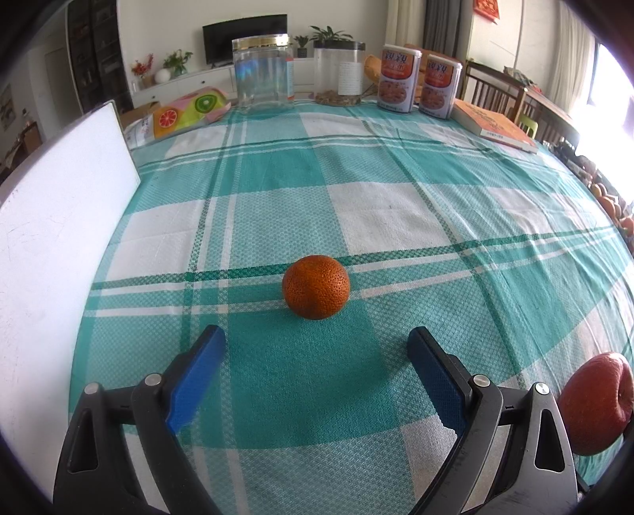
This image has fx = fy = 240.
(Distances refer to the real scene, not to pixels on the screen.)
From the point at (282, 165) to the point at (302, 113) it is 0.15 m.
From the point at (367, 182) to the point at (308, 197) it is 0.05 m.
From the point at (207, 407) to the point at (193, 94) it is 0.41 m.
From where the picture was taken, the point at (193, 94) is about 0.28 m away.
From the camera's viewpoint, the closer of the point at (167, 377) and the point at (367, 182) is the point at (167, 377).
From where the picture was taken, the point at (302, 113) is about 0.30 m away.
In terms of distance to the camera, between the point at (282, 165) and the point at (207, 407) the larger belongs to the point at (282, 165).
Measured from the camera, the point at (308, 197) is 0.18 m away.
